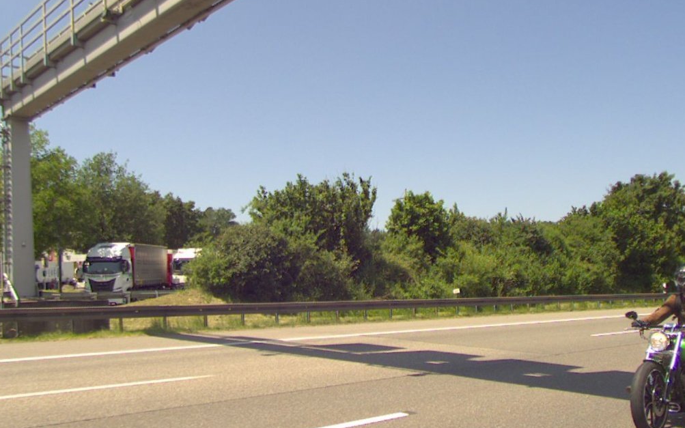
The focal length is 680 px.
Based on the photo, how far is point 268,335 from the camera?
17047mm

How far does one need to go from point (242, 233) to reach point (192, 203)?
49838 millimetres

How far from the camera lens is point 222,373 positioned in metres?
10.1

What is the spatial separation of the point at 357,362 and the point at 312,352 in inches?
68.3

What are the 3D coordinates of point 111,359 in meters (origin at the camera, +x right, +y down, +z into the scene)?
(-4.10, 2.48, 11.61)

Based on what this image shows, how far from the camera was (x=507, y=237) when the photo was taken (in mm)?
43258

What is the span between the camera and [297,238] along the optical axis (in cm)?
3039

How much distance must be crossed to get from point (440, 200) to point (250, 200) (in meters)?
11.7

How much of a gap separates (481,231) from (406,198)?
5.39 m

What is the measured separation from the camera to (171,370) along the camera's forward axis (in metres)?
10.5

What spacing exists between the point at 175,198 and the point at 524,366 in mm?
63271

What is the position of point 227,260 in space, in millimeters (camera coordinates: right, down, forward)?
(-4763, 1835, 27568)

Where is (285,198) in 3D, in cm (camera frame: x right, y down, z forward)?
(-273, -67, 3177)

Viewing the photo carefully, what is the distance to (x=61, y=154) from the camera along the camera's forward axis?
42.1 m

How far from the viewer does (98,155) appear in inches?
2111

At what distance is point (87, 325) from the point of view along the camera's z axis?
17.6 m

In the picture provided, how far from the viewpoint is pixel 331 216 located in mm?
33553

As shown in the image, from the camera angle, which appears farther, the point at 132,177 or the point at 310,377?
the point at 132,177

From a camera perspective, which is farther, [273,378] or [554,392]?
[273,378]

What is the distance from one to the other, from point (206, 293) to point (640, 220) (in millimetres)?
46191

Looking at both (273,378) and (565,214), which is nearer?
(273,378)

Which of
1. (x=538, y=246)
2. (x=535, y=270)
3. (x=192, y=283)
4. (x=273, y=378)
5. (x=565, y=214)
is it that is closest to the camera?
(x=273, y=378)

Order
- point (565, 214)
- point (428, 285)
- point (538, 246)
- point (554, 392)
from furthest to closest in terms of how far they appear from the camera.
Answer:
point (565, 214) → point (538, 246) → point (428, 285) → point (554, 392)
